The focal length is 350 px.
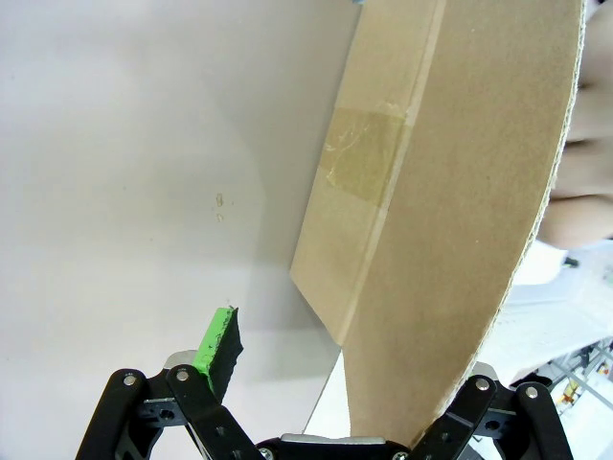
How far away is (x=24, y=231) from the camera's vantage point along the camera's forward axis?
0.205m

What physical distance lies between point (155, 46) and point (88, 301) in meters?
0.206

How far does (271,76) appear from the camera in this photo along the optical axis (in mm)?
240

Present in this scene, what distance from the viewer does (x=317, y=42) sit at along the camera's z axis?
0.792 ft

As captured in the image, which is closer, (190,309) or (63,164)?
(63,164)

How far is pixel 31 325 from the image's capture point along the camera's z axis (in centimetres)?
22.9

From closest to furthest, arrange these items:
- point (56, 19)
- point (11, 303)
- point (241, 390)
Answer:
1. point (56, 19)
2. point (11, 303)
3. point (241, 390)

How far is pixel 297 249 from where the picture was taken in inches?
11.83

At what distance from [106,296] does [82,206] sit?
0.079 m

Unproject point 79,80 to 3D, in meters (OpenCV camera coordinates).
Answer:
(-0.157, -0.107, 0.187)

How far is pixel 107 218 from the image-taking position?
23.2 centimetres

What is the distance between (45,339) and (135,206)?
157mm

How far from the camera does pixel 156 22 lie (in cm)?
19.3

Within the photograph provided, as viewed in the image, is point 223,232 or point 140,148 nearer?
point 140,148

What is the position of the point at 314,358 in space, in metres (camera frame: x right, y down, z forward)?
(0.009, 0.137, 0.368)

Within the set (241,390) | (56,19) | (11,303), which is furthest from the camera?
(241,390)

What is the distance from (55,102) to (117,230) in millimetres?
109

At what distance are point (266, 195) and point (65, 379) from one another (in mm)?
267

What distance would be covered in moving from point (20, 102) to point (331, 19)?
9.60 inches

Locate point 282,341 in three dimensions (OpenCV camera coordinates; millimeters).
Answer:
(-25, 108, 340)

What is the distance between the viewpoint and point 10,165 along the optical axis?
0.184 m

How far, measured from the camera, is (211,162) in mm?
248
